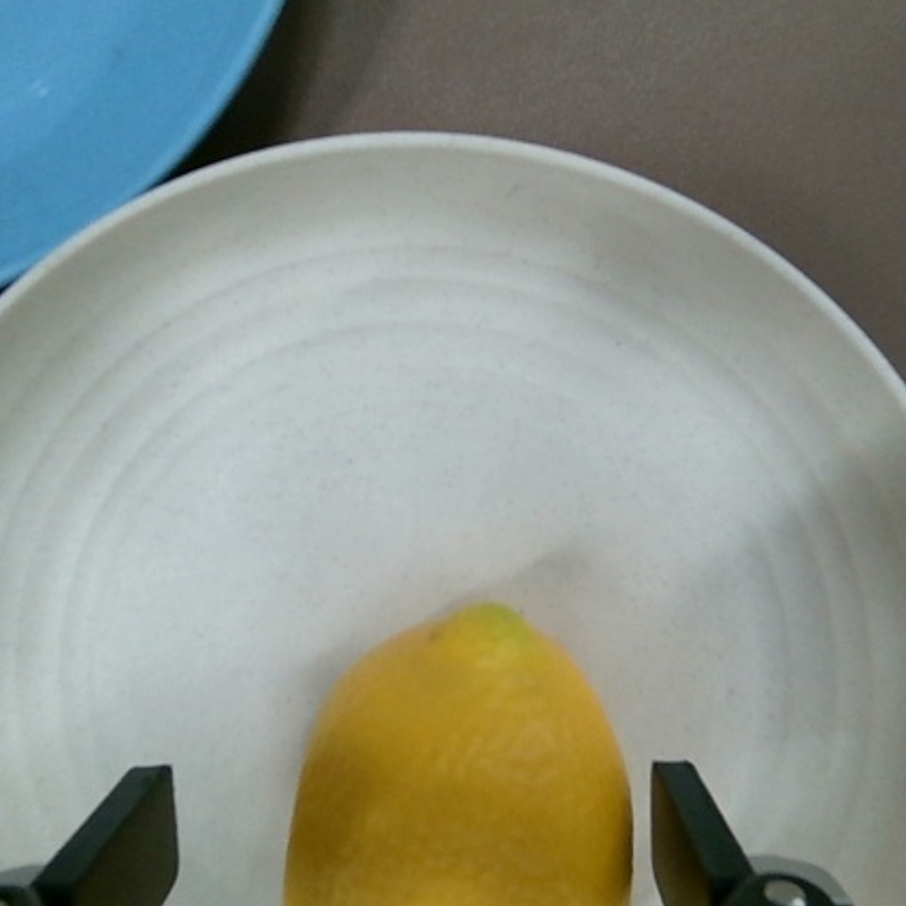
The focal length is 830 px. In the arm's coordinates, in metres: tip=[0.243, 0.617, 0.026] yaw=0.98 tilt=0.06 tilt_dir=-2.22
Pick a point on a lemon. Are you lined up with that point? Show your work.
Lemon: at (459, 800)
Going straight down, the gripper lands at: (413, 778)
Gap right in the image ≈ 0.011 m
Gap up in the image ≈ 0.016 m, ignoring height (the point only appears below the landing spot because of the viewpoint)
Image right, in the arm's axes = (cos(yaw), sin(yaw)) = (cos(0.98), sin(0.98)) = (0.557, 0.830)
Image up, in the arm's axes = (-sin(yaw), cos(yaw)) = (-0.830, 0.557)
Move = gap right · image right + gap up · image up = 0.011 · (0.557, 0.830) + 0.016 · (-0.830, 0.557) = (-0.007, 0.018) m
Goal = tip + move = (0.243, 0.617) + (-0.007, 0.018) = (0.236, 0.635) m
Distance to move = √((-0.007)² + 0.018²) = 0.019 m
Lined up (within 0.02 m)? 0.019 < 0.02, so yes
